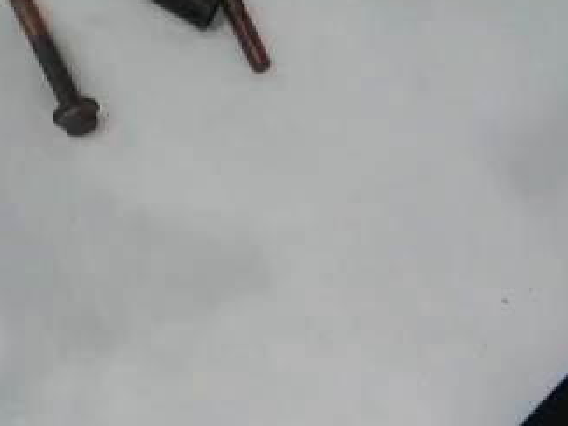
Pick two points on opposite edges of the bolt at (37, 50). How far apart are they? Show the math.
Real span ≈ 6.6 cm
Edge pixels: (10, 5), (87, 132)
Apparent span = √((87 − 10)² + (132 − 5)²) = 149 px
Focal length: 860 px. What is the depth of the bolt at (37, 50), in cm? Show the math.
Distance = focal length × real span / apparent span = 860 × 6.6 / 149 = 38.1 cm
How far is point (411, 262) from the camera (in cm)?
40.0
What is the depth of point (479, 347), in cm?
39.9
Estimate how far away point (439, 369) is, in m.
0.392
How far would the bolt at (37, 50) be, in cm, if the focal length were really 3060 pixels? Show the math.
Distance = focal length × real span / apparent span = 3060 × 6.6 / 149 = 135.5 cm
